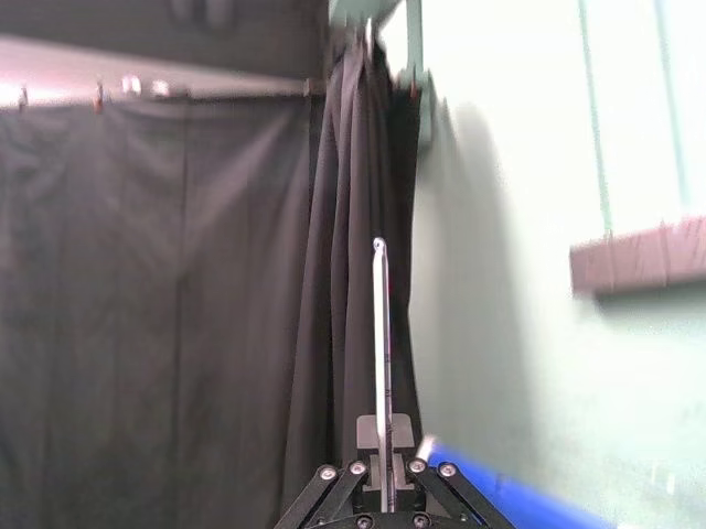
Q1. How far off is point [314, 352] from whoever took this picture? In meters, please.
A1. 1.077

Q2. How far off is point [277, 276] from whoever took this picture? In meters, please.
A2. 1.239

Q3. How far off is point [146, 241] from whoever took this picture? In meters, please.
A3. 1.280

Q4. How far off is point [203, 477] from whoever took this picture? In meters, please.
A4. 1.151

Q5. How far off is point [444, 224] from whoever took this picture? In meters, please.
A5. 1.293

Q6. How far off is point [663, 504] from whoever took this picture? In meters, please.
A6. 0.639

